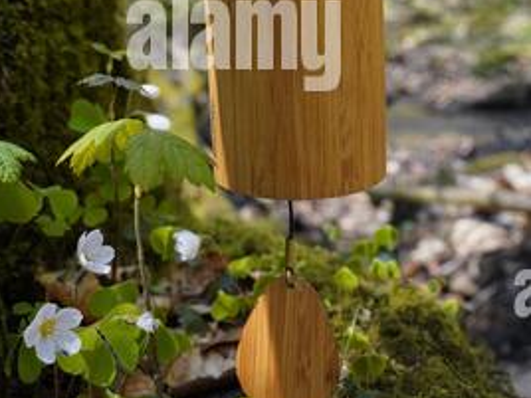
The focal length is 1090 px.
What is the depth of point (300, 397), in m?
0.39
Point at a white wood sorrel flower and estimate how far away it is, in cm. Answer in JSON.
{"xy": [54, 331], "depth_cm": 35.6}
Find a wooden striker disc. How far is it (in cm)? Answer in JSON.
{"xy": [288, 351], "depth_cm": 39.6}
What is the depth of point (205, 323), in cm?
46.7
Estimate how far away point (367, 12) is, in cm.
40.0
